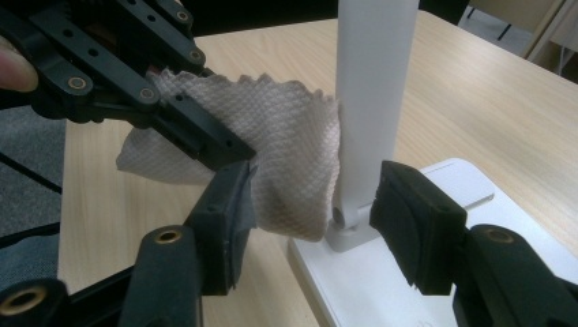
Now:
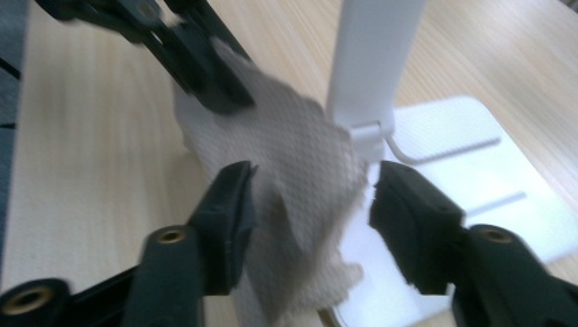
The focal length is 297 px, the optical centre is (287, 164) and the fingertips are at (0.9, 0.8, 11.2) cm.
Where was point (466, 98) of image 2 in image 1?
[456, 159]
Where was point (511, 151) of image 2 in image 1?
[506, 203]
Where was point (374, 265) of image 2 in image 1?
out of view
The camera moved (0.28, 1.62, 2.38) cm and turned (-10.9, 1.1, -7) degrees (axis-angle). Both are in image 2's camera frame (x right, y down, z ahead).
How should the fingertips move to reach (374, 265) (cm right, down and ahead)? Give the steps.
In image 1: out of view, so can't triangulate
Estimated depth ≈ 15.2 cm
Right of the camera = (x - centre x) × depth / focal length = (374 - 287) × 15.2 / 297 = 4.5 cm
Down from the camera = (y - centre y) × depth / focal length = (265 - 164) × 15.2 / 297 = 5.2 cm
From the fingertips = (right, down, depth) - fingertips = (4.5, 5.2, 15.2) - (0.9, 0.8, 11.2) = (3.6, 4.4, 4.0) cm
Between the fingers? no
